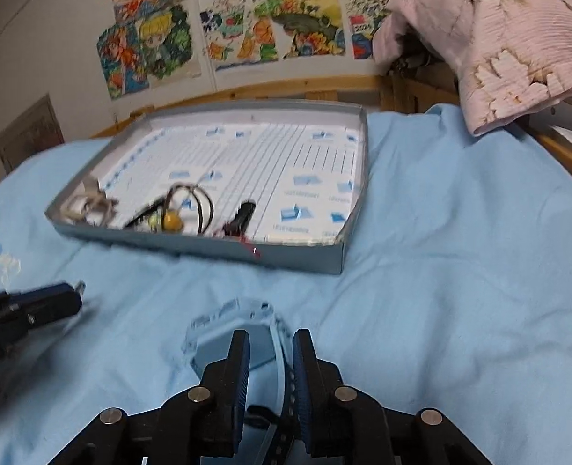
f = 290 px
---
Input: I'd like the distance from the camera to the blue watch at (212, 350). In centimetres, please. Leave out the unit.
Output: 12.9
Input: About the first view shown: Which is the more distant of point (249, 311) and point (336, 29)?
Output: point (336, 29)
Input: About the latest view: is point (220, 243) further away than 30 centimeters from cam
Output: No
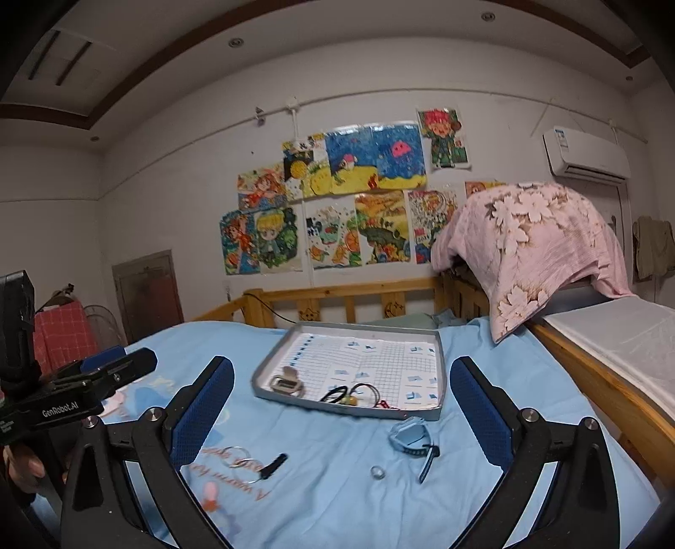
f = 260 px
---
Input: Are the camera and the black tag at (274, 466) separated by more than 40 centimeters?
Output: No
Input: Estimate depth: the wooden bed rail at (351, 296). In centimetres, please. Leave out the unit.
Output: 133.8
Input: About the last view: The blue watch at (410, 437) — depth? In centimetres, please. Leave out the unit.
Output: 31.2
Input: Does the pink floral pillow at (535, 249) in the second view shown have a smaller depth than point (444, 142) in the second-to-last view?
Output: No
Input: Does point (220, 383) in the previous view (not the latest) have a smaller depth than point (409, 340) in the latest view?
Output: Yes
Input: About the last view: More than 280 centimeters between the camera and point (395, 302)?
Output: No
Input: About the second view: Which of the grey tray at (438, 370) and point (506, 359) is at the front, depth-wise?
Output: point (506, 359)
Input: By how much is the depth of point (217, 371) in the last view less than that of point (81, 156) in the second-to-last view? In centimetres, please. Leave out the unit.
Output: 29.0
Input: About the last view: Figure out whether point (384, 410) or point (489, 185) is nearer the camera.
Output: point (384, 410)
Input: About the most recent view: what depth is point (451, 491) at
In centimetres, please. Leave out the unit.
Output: 20.1
